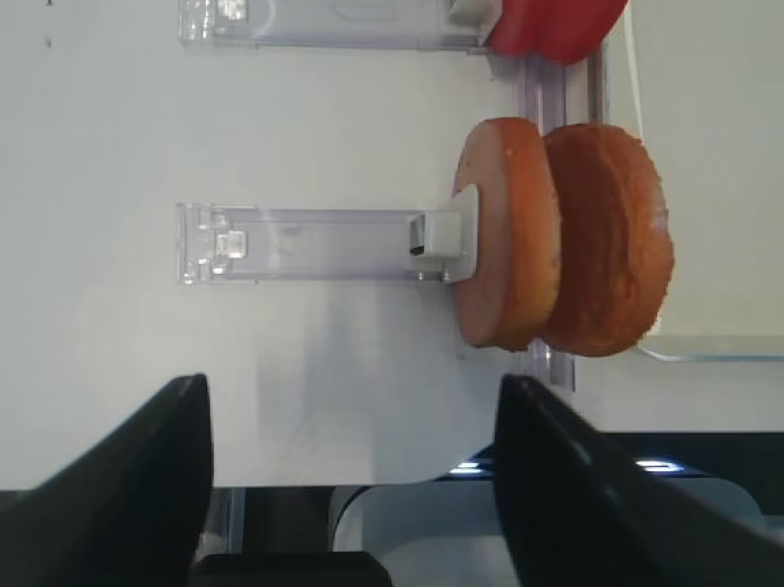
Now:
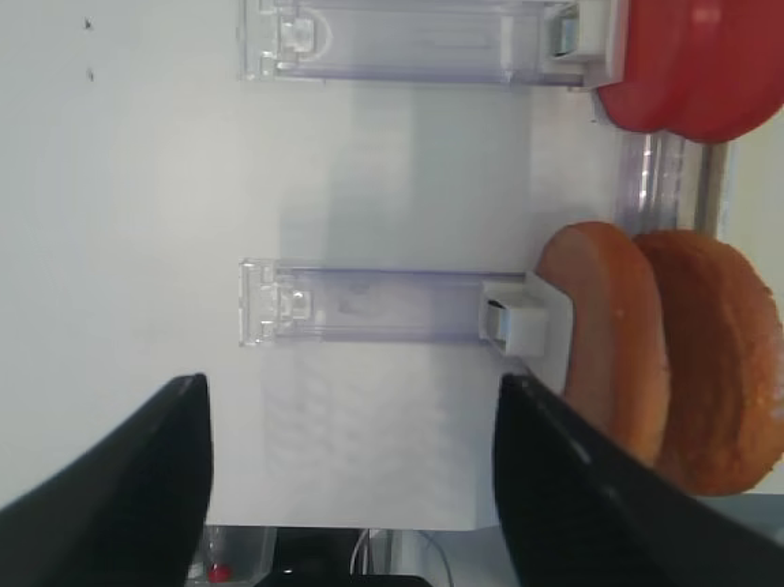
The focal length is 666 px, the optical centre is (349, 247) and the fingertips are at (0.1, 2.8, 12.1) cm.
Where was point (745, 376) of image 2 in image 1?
[625, 200]
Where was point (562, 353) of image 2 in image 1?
[473, 236]
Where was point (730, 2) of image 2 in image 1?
out of view
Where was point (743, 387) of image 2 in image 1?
[625, 210]
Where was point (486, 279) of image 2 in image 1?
[410, 214]
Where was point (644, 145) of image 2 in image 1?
[537, 95]
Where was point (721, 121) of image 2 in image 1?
[582, 27]
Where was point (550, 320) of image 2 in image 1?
[463, 221]
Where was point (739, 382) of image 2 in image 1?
[621, 207]
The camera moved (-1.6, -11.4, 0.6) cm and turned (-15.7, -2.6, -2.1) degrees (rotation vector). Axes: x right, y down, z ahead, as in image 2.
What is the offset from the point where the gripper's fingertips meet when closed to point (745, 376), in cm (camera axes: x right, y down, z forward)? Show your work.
Same point in image 1: (625, 200)
Lens distortion: small
With the camera's turn undone = (625, 200) rotated by (15.7, 2.6, 2.1) degrees = (684, 17)
Parallax in y = 17 − 376 = -359 px
Pixels from centre = 17 − 247 = -230 px
Depth = (focal length × move down − pixels from centre × move ahead) / parallax = (666 × (-11.4) − (-230) × 0.6) / (-359) = (-7592.4 − (-138)) / (-359) = -7454.4 / (-359) = 20.8 cm
Right of the camera ≈ 12.2 cm
Down from the camera ≈ 4.0 cm
Offset = (right, down, depth) − fingertips = (12.2, 4.0, 20.8) − (0.1, 2.8, 12.1) = (12.1, 1.2, 8.7) cm
Is that point where the fingertips would close? no
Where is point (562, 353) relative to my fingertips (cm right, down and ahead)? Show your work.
Same point in image 1: (473, 236)
Lens distortion: small
With the camera's turn undone = (473, 236) rotated by (15.7, 2.6, 2.1) degrees = (515, 52)
Parallax in y = 52 − 353 = -301 px
Pixels from centre = 52 − 247 = -195 px
Depth = (focal length × move down − pixels from centre × move ahead) / parallax = (666 × (-11.4) − (-195) × 0.6) / (-301) = (-7592.4 − (-117)) / (-301) = -7475.4 / (-301) = 24.8 cm
Right of the camera = (x − centre x) × depth / focal length = (562 − 349) × 24.8 / 666 = 7.9 cm
Down from the camera = (y − centre y) × depth / focal length = (353 − 247) × 24.8 / 666 = 3.9 cm
Offset = (right, down, depth) − fingertips = (7.9, 3.9, 24.8) − (0.1, 2.8, 12.1) = (7.8, 1.1, 12.7) cm
Is that point where the fingertips would close? no
